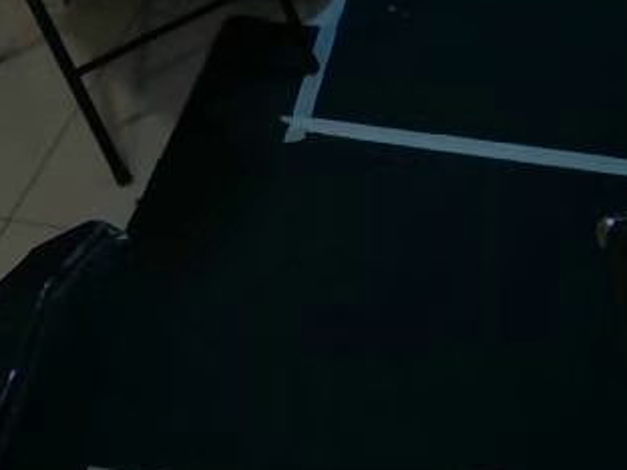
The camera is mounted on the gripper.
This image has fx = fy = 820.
Check whether the distance from the camera to pixel (x=396, y=460) exceeds 200 centimetres. Return a boolean.
False
Pixel (x=402, y=442) and pixel (x=157, y=141): distance?
Around 61.0 centimetres.
What distance separates pixel (x=324, y=394) from the camera?
Around 95.3 centimetres.
quick q: pixel (x=157, y=141) under 300 centimetres from the cam? Return a boolean.
True
